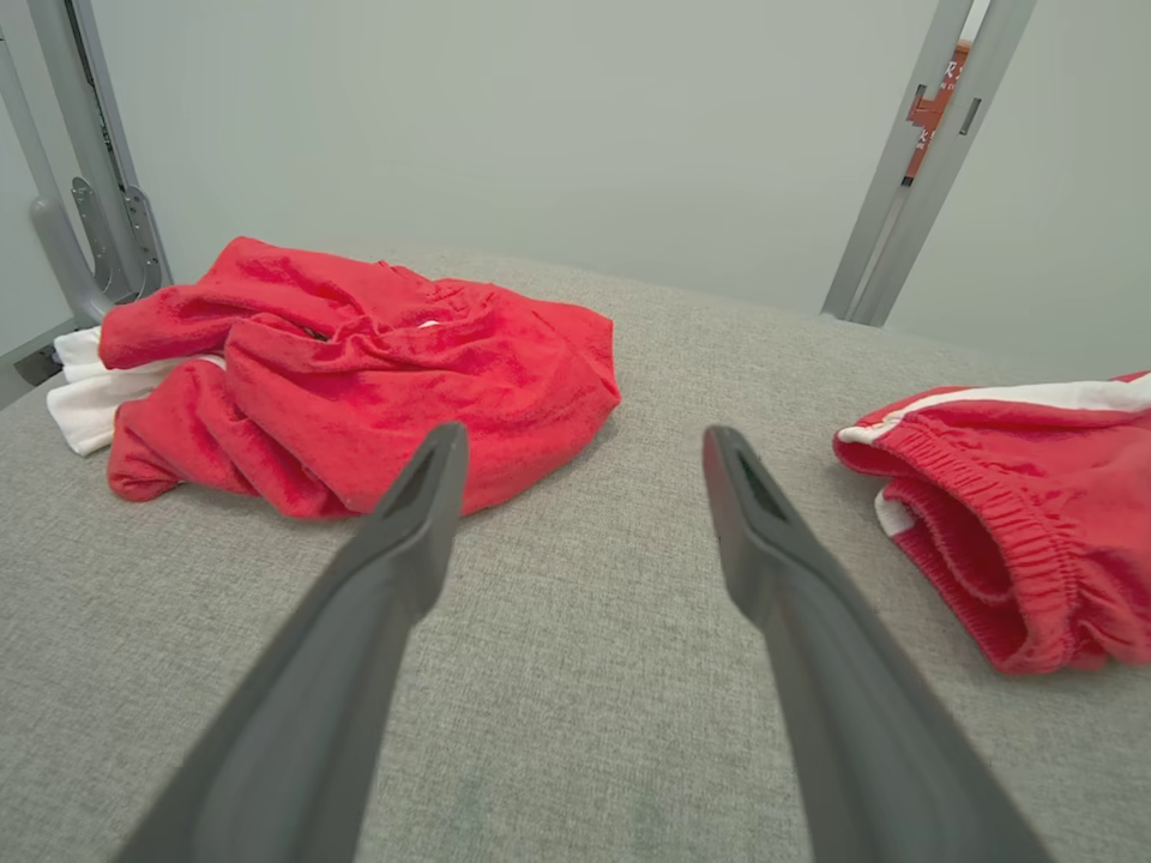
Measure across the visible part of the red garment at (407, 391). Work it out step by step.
Real span ≈ 21.1 cm
Edge pixels: (102, 360), (610, 413)
Apparent span = √((610 - 102)² + (413 - 360)²) = 511 px
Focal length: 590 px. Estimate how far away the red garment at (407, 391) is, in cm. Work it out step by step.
Depth = focal length × real span / apparent span = 590 × 21.1 / 511 = 24.4 cm
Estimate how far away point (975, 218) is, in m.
0.623
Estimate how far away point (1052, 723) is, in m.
0.185
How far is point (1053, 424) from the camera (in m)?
0.239
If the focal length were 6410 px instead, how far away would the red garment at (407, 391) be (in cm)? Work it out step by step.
Depth = focal length × real span / apparent span = 6410 × 21.1 / 511 = 264.7 cm
